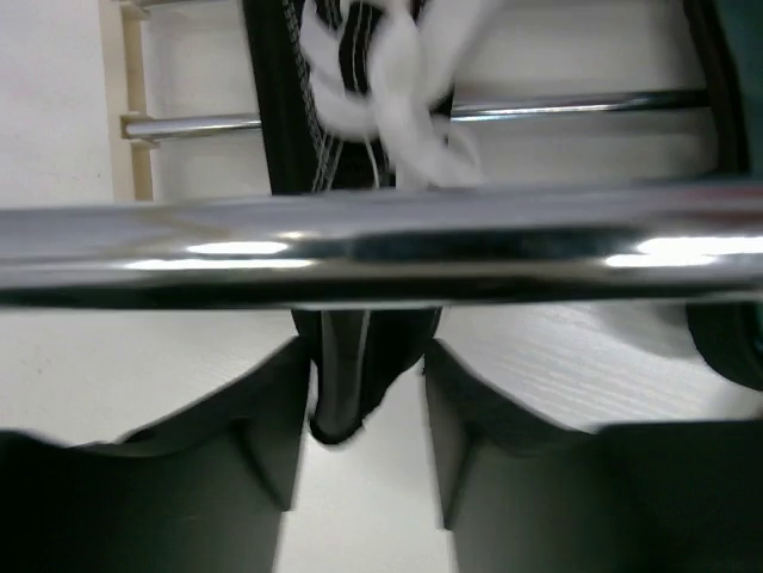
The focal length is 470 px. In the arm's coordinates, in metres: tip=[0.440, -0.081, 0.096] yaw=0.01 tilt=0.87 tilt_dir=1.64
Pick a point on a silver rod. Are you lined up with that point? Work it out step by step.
Silver rod: pixel (388, 247)
Spot straight below the gripper: (366, 344)
Gap right in the picture ≈ 0.011 m
Gap up in the picture ≈ 0.026 m
Picture right, in the arm's axes = (cos(yaw), sin(yaw)) = (cos(0.01), sin(0.01)) = (1.000, 0.010)
Picture up, in the arm's axes = (-sin(yaw), cos(yaw)) = (-0.010, 1.000)
Move = gap right × picture right + gap up × picture up = 0.011 × (1.000, 0.010) + 0.026 × (-0.010, 1.000) = (0.011, 0.026) m
Target = tip + move = (0.440, -0.081) + (0.011, 0.026) = (0.451, -0.055) m
Distance to move = √(0.011² + 0.026²) = 0.028 m
Lined up (within 0.02 m)? 0.028 ≥ 0.02, so no
